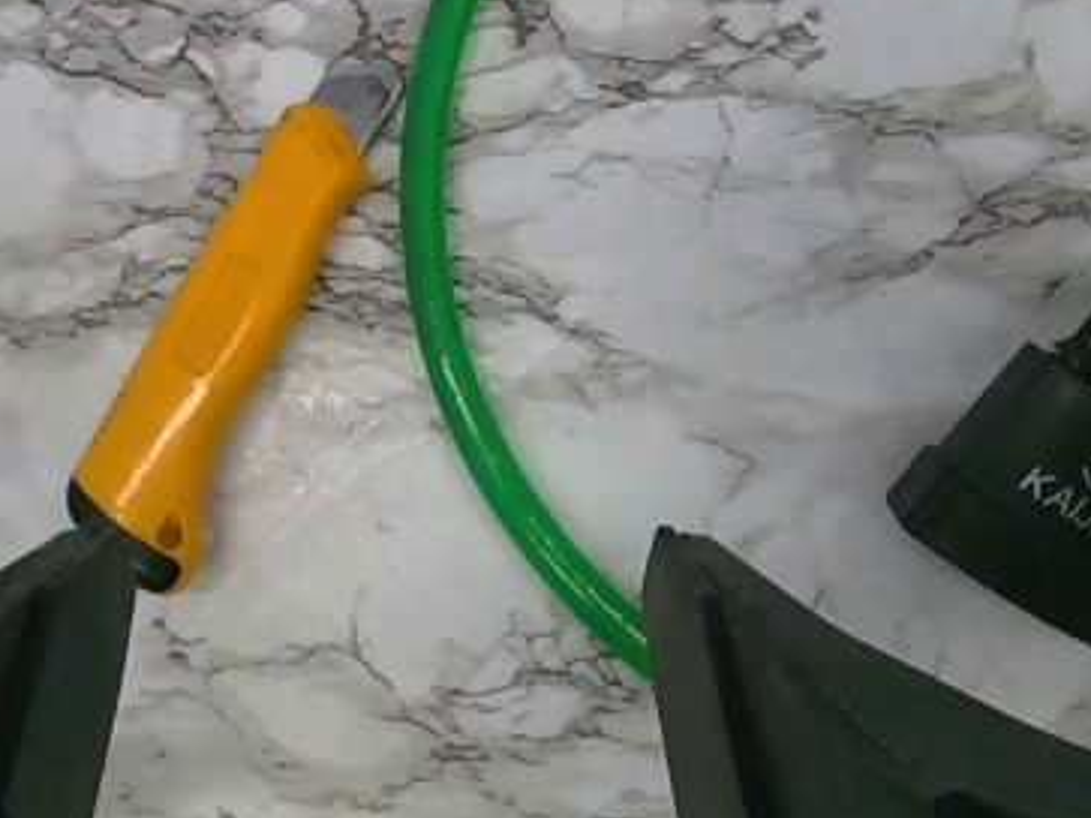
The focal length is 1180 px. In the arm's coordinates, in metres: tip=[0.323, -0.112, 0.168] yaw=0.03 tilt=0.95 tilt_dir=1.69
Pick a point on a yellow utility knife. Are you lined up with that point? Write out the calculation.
Yellow utility knife: pixel (145, 470)
Where the gripper would land if lowered straight down: (493, 528)
Offset right in the picture ≈ -0.084 m
Offset up in the picture ≈ 0.015 m
Picture right, in the arm's axes = (cos(yaw), sin(yaw)) = (cos(0.03), sin(0.03)) = (1.000, 0.030)
Picture up, in the arm's axes = (-sin(yaw), cos(yaw)) = (-0.030, 1.000)
Move = offset right · picture right + offset up · picture up = -0.084 · (1.000, 0.030) + 0.015 · (-0.030, 1.000) = (-0.084, 0.012) m
Target = tip + move = (0.323, -0.112) + (-0.084, 0.012) = (0.239, -0.100) m
Length of the move = √((-0.084)² + 0.012²) = 0.085 m
Lined up (within 0.02 m)? 0.085 ≥ 0.02, so no
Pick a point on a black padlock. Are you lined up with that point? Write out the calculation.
Black padlock: pixel (1053, 494)
Where the gripper would land if lowered straight down: (493, 528)
Offset right in the picture ≈ 0.122 m
Offset up in the picture ≈ 0.007 m
Picture right, in the arm's axes = (cos(yaw), sin(yaw)) = (cos(0.03), sin(0.03)) = (1.000, 0.030)
Picture up, in the arm's axes = (-sin(yaw), cos(yaw)) = (-0.030, 1.000)
Move = offset right · picture right + offset up · picture up = 0.122 · (1.000, 0.030) + 0.007 · (-0.030, 1.000) = (0.122, 0.011) m
Target = tip + move = (0.323, -0.112) + (0.122, 0.011) = (0.445, -0.101) m
Length of the move = √(0.122² + 0.011²) = 0.122 m
Lined up (within 0.02 m)? 0.122 ≥ 0.02, so no
